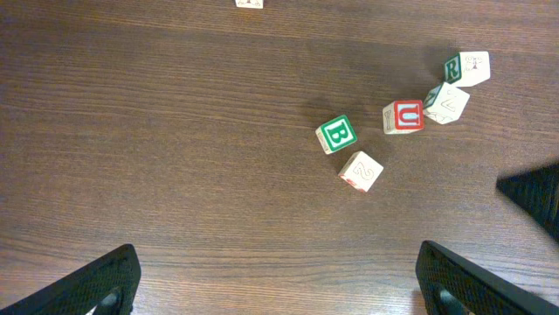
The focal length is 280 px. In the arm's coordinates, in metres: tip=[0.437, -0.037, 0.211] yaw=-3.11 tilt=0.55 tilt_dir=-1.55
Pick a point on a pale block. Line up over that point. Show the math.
Pale block: at (360, 173)
Spot straight below the gripper: (276, 207)
Error right in the image ≈ 0.084 m
Error up in the image ≈ 0.036 m
Image right, in the arm's axes = (cos(yaw), sin(yaw)) = (cos(-3.11), sin(-3.11)) = (-1.000, -0.032)
Image up, in the arm's axes = (-sin(yaw), cos(yaw)) = (0.032, -1.000)
Move = error right * image right + error up * image up = 0.084 * (-1.000, -0.032) + 0.036 * (0.032, -1.000) = (-0.083, -0.039) m
Goal = tip + move = (0.437, -0.037) + (-0.083, -0.039) = (0.354, -0.076) m
Length of the move = sqrt((-0.083)^2 + (-0.039)^2) = 0.092 m
Lined up before the move (within 0.02 m)? 0.092 >= 0.02, so no
